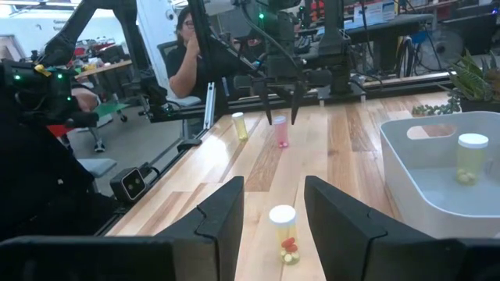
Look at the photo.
tcp to the bottle located at column 280, row 133 along the approach axis, how far
(Unit: m) Use a full sentence.
The axial distance from the jaws to the bottle located at column 280, row 133 is 0.400m.
Gripper needs to go left or right to reach the bottle located at column 280, row 133? Use a full sentence.
With respect to the fingers, the bottle located at column 280, row 133 is located on the right.
